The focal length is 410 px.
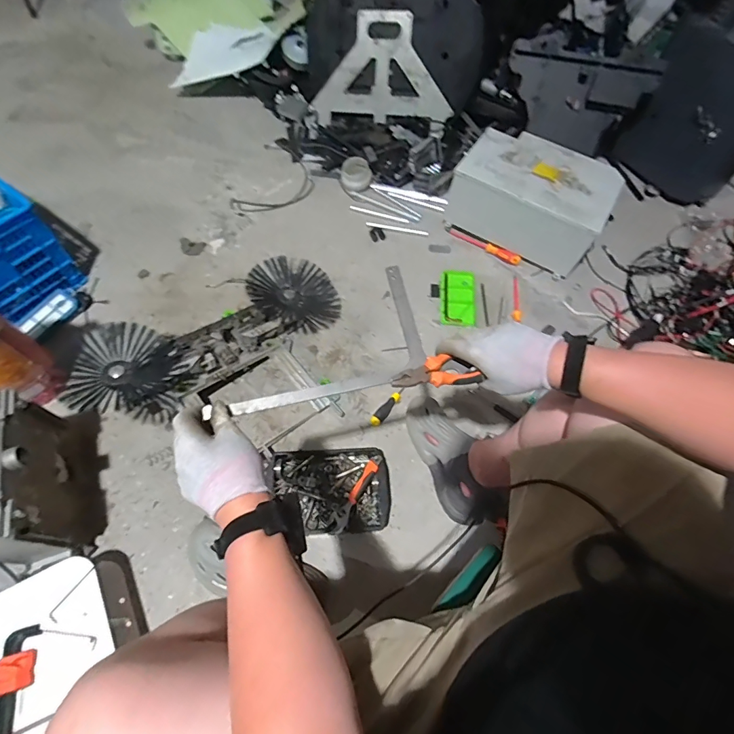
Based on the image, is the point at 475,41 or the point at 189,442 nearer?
the point at 189,442

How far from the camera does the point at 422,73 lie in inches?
52.50

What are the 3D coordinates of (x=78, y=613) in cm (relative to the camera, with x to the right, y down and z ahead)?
(-51.3, 43.8, 72.6)

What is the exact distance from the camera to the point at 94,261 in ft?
4.06

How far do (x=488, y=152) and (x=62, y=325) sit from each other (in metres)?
1.31

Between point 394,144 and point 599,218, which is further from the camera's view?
point 394,144

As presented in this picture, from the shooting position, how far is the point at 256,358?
1.06 metres

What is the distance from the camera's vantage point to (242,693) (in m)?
0.33

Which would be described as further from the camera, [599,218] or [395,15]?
[395,15]

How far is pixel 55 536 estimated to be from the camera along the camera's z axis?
0.75m

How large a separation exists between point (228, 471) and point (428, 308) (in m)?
0.89

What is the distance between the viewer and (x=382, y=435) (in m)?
1.01

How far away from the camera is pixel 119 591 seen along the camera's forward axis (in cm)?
83.5

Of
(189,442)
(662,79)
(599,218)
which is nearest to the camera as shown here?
(189,442)

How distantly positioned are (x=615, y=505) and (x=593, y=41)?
205.7cm

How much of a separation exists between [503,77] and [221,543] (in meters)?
1.65

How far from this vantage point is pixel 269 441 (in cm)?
97.3

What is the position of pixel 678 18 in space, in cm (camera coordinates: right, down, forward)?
(129.0, -144.5, 169.4)

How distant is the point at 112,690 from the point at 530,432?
605 mm

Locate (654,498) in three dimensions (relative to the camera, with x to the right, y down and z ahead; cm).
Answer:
(31.7, 14.5, 45.0)

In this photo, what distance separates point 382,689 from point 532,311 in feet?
3.54

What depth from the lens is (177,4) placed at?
1717 mm

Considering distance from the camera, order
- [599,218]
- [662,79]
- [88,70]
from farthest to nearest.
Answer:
[88,70] → [662,79] → [599,218]
